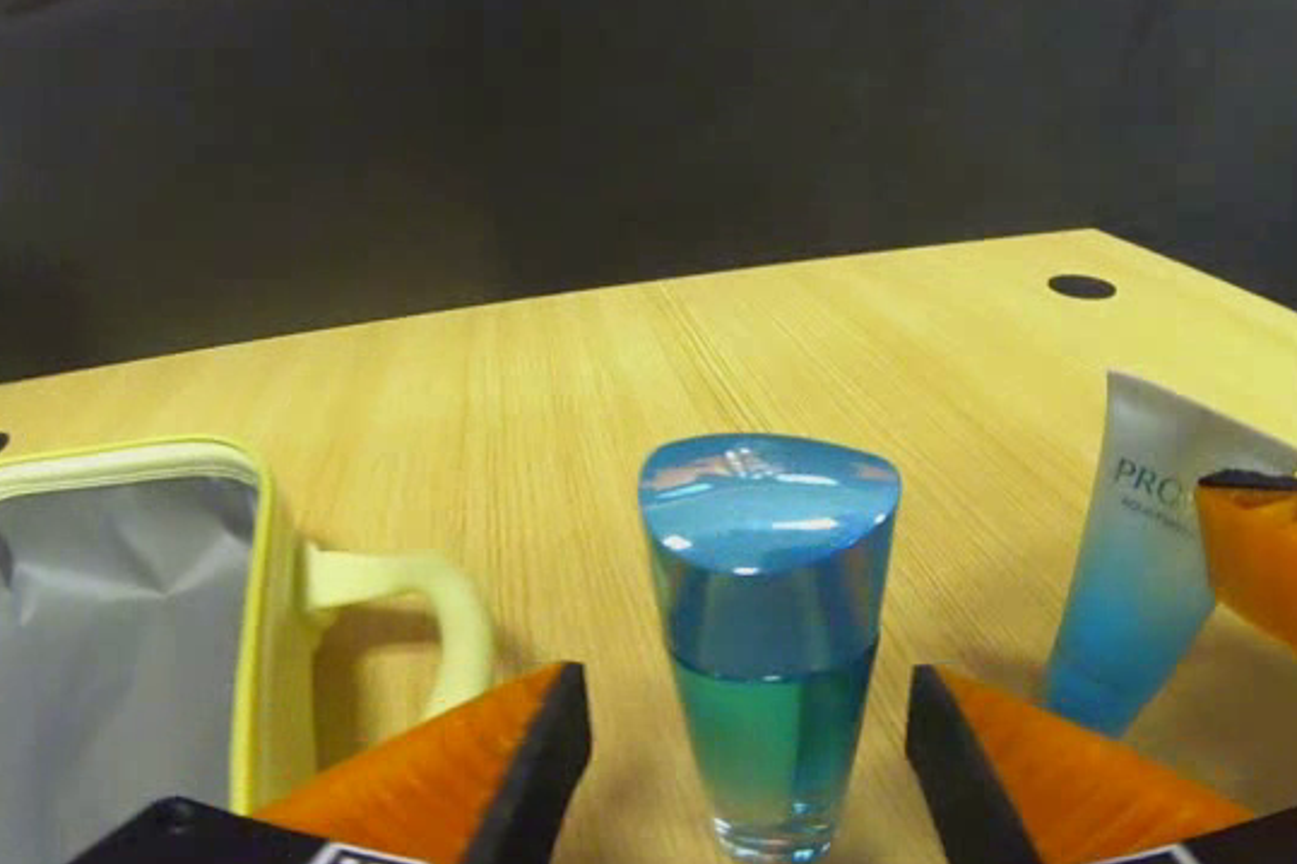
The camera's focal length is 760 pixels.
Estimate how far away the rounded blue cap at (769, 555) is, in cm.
10.6
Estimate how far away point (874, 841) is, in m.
0.165
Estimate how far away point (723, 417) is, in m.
0.378
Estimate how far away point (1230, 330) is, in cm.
45.2
